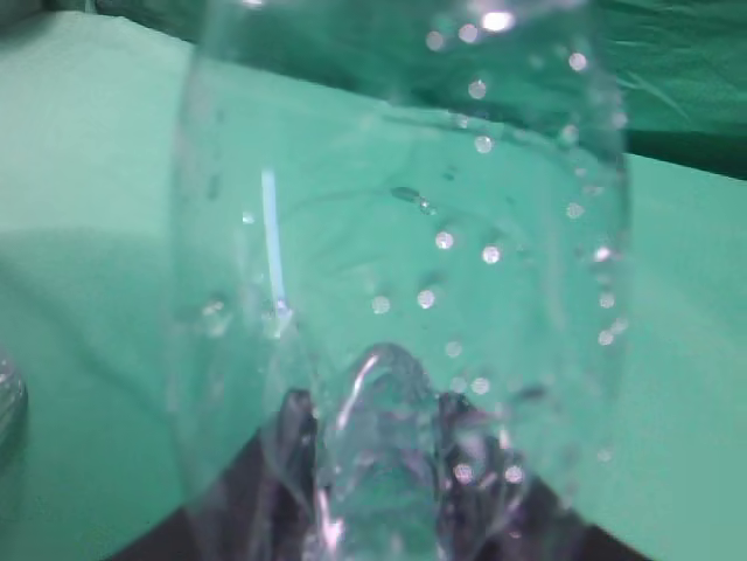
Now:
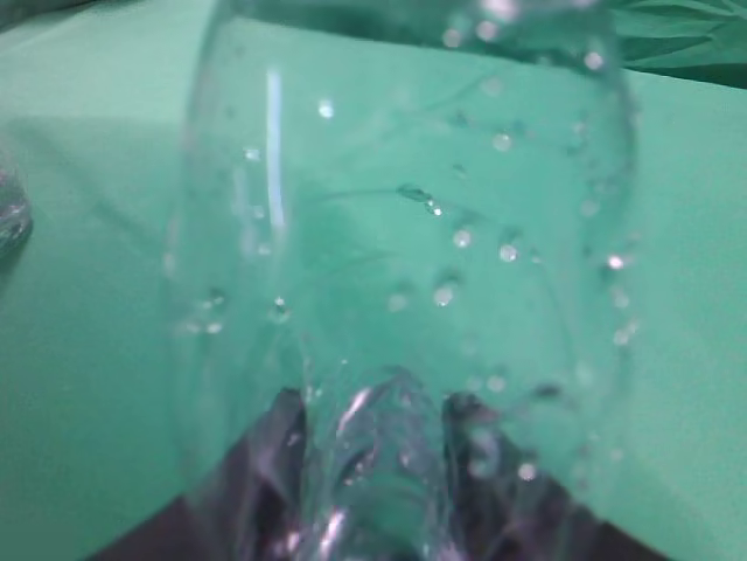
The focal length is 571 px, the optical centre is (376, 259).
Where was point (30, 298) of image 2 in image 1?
[50, 479]
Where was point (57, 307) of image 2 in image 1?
[79, 489]
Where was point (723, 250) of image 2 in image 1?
[637, 368]
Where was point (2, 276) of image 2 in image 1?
[14, 454]
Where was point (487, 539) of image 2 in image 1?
on the gripper
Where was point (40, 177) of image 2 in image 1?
[11, 317]
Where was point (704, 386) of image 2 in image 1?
[629, 519]
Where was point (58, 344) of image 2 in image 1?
[92, 531]
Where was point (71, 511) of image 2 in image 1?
out of view
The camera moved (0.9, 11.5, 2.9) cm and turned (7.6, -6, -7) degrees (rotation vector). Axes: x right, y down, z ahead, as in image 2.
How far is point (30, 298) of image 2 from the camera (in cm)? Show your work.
In image 1: (50, 479)
Lens distortion: small
Corrected for the turn = (50, 479) rotated by (-7.6, 6, 7) degrees = (81, 517)
Disparity in y = 517 − 298 = 219 px
Pixels from centre = 517 − 259 = 258 px
Depth = (focal length × move down − pixels from centre × move ahead) / disparity = (571 × 11.5 − 258 × 2.9) / 219 = (6566.5 − 748.2) / 219 = 5818.3 / 219 = 26.6 cm
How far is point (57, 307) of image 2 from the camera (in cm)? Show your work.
In image 1: (79, 489)
Lens distortion: small
Corrected for the turn = (79, 489) rotated by (-7.6, 6, 7) degrees = (106, 532)
Disparity in y = 532 − 307 = 225 px
Pixels from centre = 532 − 259 = 273 px
Depth = (focal length × move down − pixels from centre × move ahead) / disparity = (571 × 11.5 − 273 × 2.9) / 225 = (6566.5 − 791.7) / 225 = 5774.8 / 225 = 25.7 cm
